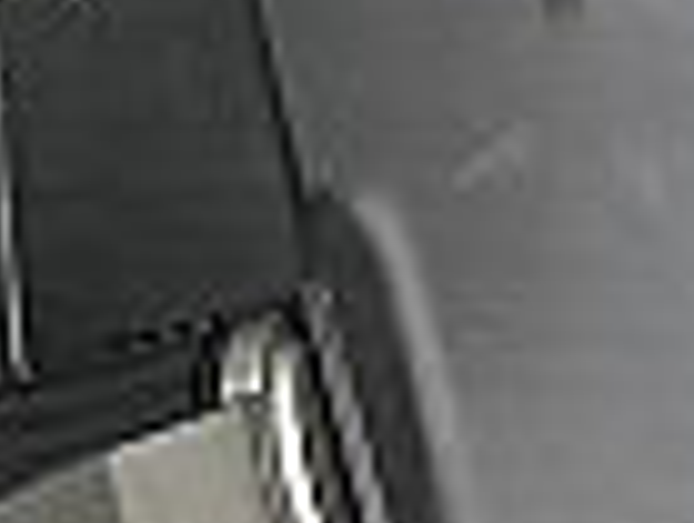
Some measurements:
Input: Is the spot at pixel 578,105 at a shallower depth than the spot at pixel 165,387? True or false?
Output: False.
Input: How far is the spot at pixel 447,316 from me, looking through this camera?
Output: ~15.5 inches.
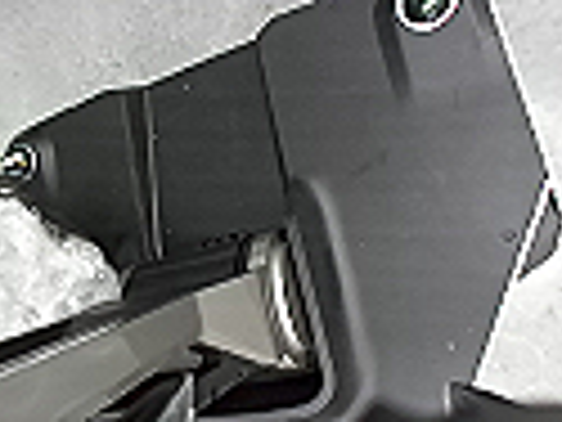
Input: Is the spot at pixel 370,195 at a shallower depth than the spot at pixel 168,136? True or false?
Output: True.
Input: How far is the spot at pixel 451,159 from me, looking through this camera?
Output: ~14.7 inches.
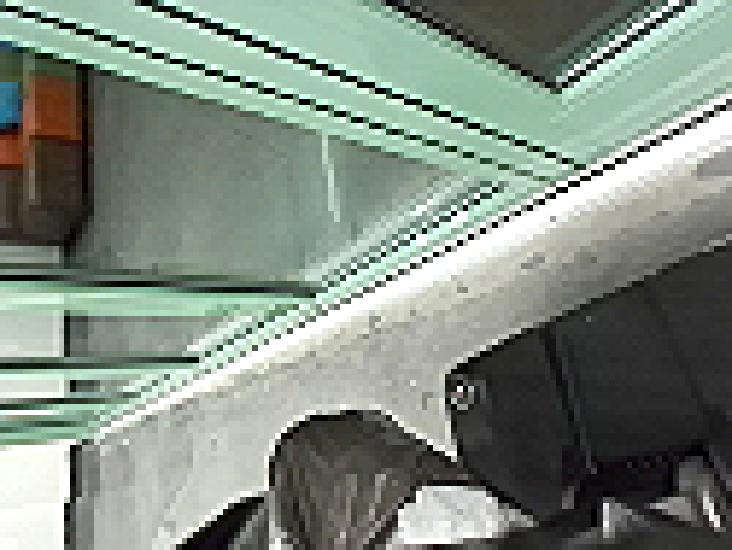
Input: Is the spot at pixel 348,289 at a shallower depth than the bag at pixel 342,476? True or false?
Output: False.
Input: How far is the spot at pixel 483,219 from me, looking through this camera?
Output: ~48.0 inches.
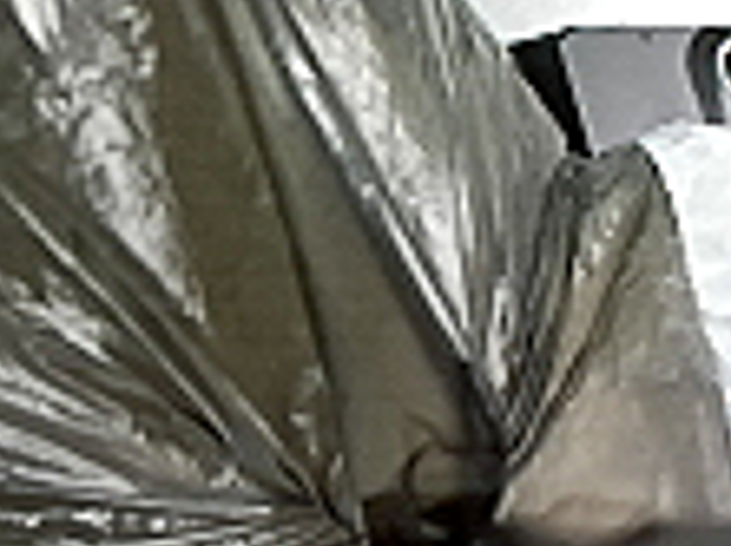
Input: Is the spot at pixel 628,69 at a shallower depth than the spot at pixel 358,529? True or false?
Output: False.
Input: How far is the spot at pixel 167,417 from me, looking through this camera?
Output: ~5.0 inches.
